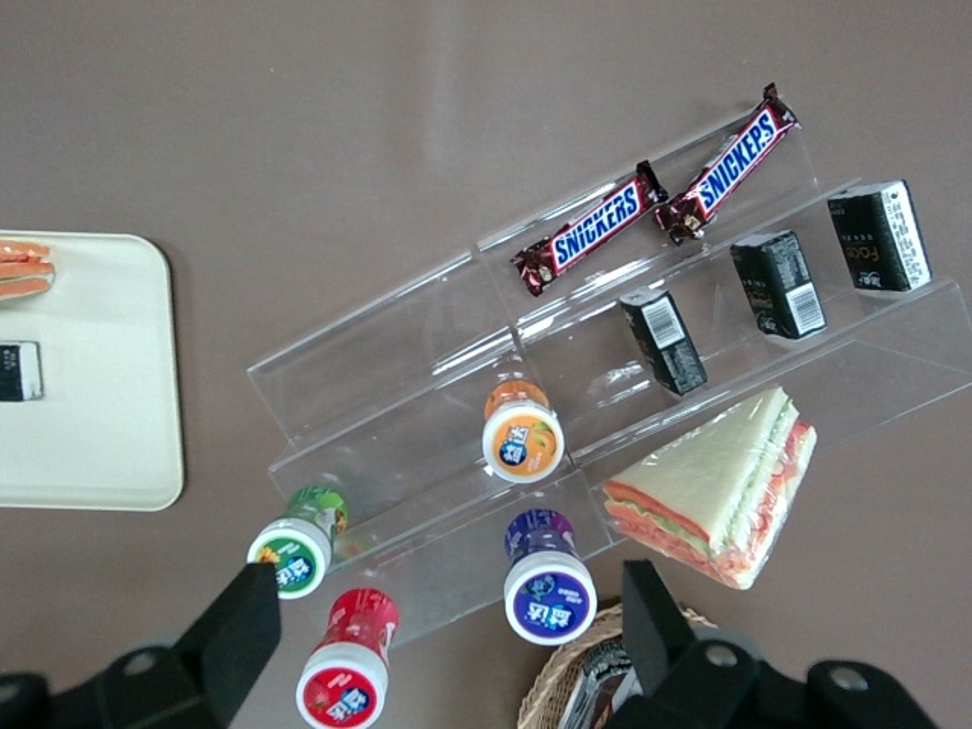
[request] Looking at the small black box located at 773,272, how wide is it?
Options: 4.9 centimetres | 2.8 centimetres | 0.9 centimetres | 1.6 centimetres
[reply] 4.9 centimetres
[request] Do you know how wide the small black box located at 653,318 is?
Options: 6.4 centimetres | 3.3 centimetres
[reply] 3.3 centimetres
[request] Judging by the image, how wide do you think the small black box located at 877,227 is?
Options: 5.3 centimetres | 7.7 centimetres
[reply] 5.3 centimetres
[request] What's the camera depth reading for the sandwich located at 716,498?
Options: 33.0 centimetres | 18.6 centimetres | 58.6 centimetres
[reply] 33.0 centimetres
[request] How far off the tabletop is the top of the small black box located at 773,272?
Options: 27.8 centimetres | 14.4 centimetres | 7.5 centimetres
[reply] 14.4 centimetres
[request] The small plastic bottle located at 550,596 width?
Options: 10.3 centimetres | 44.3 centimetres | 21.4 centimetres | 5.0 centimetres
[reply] 5.0 centimetres
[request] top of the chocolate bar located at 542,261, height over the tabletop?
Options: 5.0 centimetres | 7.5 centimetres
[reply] 5.0 centimetres
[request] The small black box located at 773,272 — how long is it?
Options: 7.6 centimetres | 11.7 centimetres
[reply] 7.6 centimetres
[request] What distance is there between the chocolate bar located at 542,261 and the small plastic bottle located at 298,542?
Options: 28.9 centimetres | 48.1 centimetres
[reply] 28.9 centimetres
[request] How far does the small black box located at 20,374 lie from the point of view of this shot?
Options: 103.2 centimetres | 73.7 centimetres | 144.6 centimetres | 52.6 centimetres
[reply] 52.6 centimetres
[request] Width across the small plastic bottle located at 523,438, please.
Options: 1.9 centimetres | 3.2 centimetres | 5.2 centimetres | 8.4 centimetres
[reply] 5.2 centimetres
